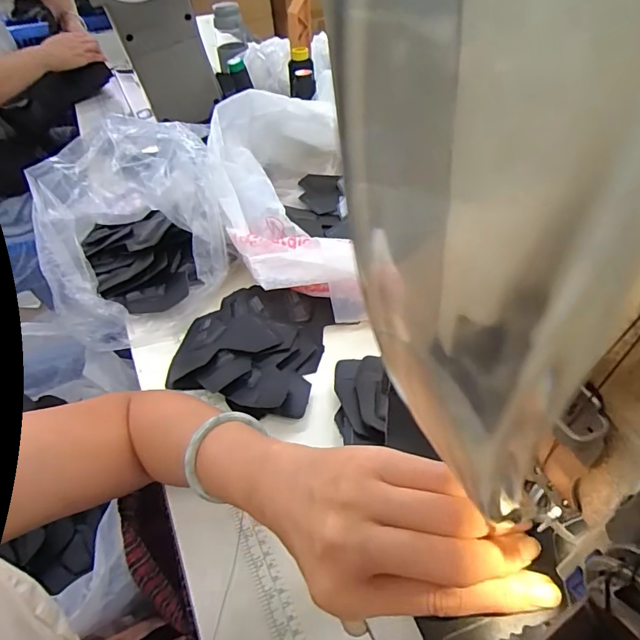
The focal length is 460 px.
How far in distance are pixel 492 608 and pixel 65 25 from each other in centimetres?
148.3

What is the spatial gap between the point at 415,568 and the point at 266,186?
0.498m

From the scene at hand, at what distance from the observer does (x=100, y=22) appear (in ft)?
5.059

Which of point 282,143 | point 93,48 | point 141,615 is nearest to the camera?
point 141,615

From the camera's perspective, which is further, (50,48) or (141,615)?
(50,48)

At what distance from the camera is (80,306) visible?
53.6cm

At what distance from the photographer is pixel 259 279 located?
1.737 ft

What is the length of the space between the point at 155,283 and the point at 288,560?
360 mm

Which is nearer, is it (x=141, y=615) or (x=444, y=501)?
(x=444, y=501)

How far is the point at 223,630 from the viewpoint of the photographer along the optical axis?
0.340 m

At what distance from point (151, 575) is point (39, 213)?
43.4 cm

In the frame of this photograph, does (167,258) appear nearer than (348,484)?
No

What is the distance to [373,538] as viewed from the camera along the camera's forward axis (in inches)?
6.83

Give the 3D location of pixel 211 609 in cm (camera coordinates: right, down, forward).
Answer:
(-8.3, 22.1, 35.1)

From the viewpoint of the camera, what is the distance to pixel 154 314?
22.01 inches

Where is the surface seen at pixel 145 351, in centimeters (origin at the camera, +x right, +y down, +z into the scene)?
(-20.3, 3.7, 53.5)

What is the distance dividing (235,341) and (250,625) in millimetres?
264

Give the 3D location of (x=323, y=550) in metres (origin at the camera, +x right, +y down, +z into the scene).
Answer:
(0.001, 0.088, 0.176)

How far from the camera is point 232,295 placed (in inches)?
22.68

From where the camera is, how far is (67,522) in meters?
0.639

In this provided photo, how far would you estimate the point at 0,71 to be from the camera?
2.966 feet

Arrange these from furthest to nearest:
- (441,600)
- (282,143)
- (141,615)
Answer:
1. (282,143)
2. (141,615)
3. (441,600)

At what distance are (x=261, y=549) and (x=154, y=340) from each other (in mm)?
277
